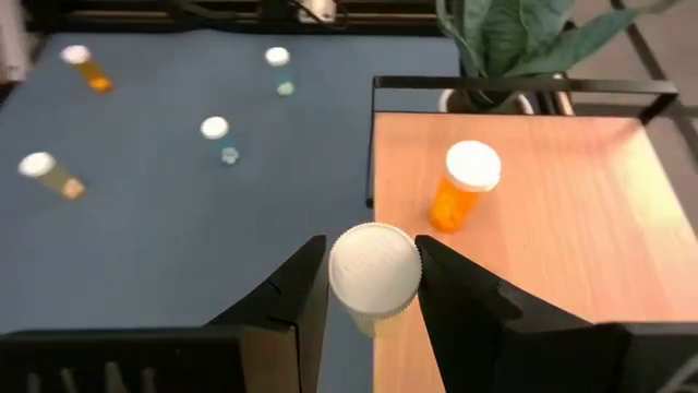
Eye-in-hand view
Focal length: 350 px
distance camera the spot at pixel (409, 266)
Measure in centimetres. 9.4 centimetres
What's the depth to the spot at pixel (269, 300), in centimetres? 6.6 centimetres
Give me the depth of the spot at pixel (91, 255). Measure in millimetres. 372 millimetres
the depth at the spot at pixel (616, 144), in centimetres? 24.7 centimetres
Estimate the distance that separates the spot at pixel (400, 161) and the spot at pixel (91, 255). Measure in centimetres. 34.6 centimetres
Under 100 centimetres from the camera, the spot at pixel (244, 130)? yes
